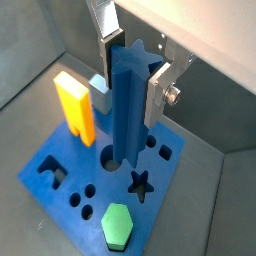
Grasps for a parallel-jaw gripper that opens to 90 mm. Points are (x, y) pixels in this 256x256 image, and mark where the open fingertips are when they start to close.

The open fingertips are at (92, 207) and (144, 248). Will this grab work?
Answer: Yes

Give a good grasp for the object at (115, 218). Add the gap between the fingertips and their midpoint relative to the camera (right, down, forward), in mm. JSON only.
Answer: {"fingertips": [[95, 228], [138, 227]], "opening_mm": 63, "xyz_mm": [-12, 109, 225]}

